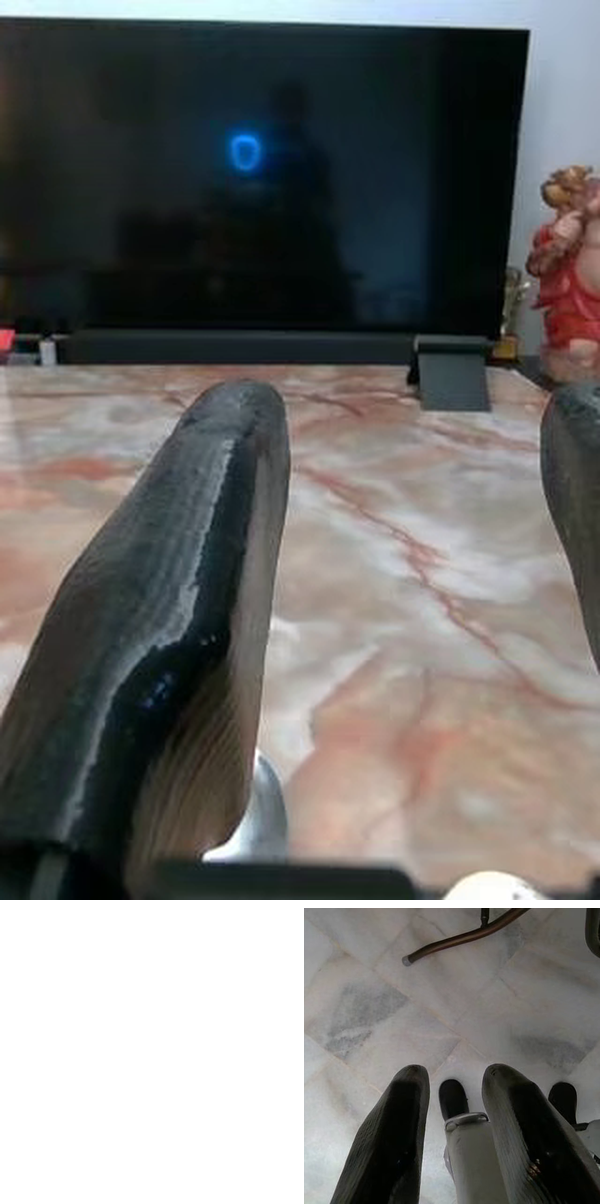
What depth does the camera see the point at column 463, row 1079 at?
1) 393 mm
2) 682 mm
2
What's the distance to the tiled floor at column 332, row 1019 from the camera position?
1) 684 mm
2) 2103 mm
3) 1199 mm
1
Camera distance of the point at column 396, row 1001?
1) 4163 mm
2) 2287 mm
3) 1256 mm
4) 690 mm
4
